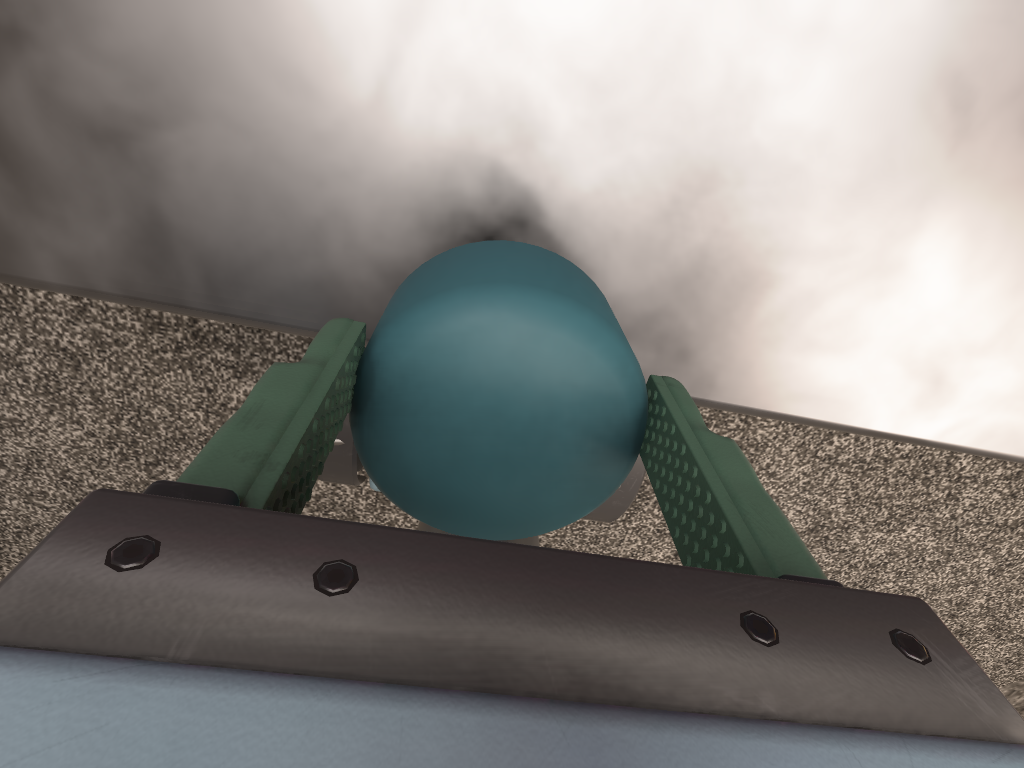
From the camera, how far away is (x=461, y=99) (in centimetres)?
18.2

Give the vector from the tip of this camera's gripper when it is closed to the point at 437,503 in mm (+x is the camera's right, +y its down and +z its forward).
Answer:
(-20, 36, -5)

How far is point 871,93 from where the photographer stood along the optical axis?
0.602 feet

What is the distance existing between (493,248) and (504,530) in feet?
0.28

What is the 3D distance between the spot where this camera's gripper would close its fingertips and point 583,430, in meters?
0.03

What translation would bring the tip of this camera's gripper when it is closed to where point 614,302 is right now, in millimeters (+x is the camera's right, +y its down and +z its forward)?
(46, -33, 68)

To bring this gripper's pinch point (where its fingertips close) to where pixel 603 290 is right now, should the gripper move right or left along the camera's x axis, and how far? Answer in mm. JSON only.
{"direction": "right", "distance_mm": 40}

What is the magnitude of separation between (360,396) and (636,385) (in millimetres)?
73

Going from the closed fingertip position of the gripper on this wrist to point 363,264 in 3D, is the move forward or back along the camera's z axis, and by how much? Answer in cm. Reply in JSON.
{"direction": "forward", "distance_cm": 5.8}

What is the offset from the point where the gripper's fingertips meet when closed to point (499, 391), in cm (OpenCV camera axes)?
(-0.1, 0.4, -2.5)

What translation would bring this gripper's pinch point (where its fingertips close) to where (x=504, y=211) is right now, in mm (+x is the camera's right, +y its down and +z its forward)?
(-1, -65, 48)

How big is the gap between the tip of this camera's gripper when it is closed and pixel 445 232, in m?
0.08

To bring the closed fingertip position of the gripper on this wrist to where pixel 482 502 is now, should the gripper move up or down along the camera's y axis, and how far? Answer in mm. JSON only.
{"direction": "down", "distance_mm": 35}

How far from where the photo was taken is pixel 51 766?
3.7 centimetres

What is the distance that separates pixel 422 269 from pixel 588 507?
8.8 centimetres

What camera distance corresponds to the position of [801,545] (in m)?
0.10

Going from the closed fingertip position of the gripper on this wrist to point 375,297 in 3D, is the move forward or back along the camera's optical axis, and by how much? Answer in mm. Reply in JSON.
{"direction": "forward", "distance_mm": 65}

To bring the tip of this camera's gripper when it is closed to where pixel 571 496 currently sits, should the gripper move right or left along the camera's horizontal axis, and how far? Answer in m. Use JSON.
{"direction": "right", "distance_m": 0.019}

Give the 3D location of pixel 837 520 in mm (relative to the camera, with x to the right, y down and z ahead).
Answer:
(877, 368, 1390)

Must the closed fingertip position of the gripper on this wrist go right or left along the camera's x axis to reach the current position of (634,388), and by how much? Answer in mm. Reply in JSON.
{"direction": "right", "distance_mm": 34}
